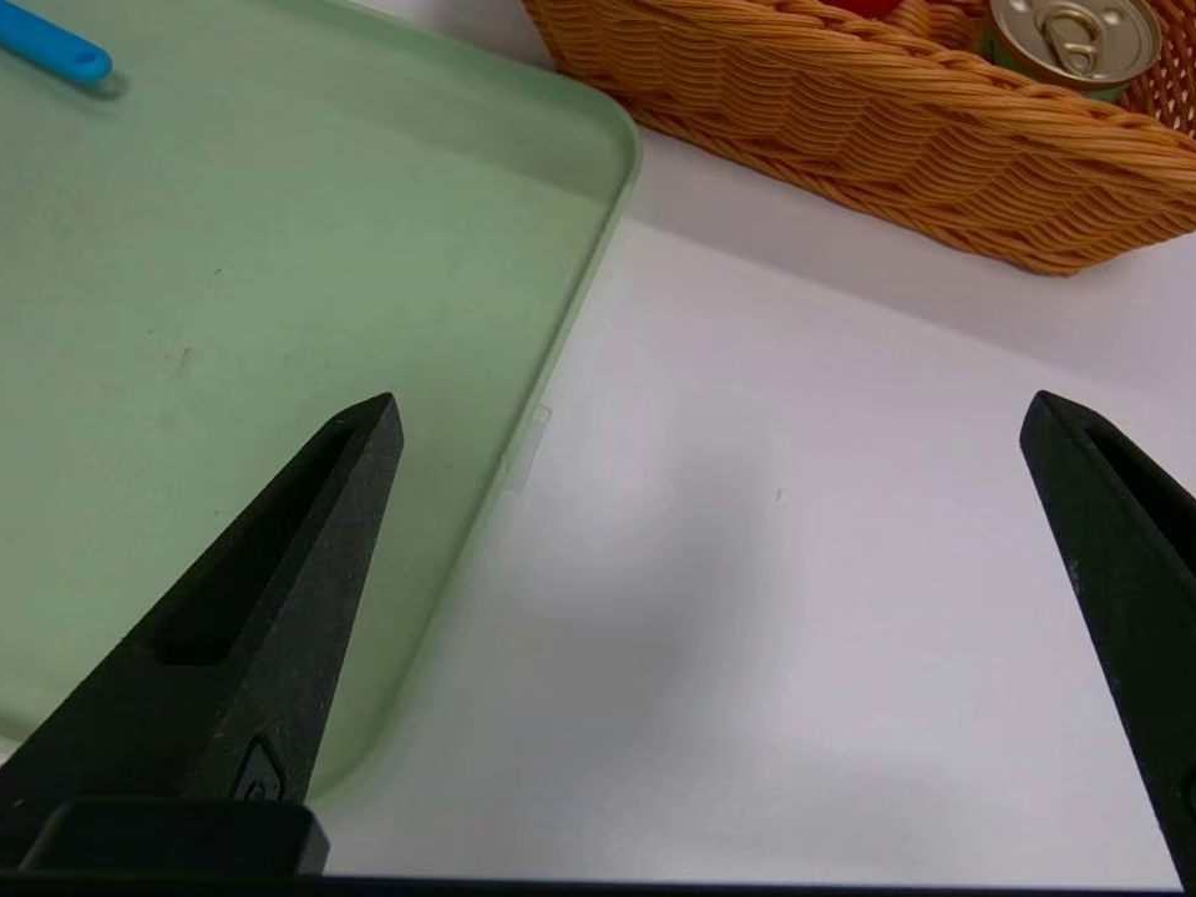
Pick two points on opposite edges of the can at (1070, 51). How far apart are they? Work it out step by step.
Actual size ≈ 6.6 cm
Edge pixels: (979, 51), (1160, 51)
Size in pixels = 1160 − 979 = 181 px
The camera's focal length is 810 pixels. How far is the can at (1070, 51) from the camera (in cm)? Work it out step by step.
Distance from the camera = focal length × actual size ÷ size in pixels = 810 × 6.6 ÷ 181 = 29.5 cm
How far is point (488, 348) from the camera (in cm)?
26.6
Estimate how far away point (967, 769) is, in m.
0.23
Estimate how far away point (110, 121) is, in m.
0.28
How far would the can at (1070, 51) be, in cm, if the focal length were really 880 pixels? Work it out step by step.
Distance from the camera = focal length × actual size ÷ size in pixels = 880 × 6.6 ÷ 181 = 32.1 cm
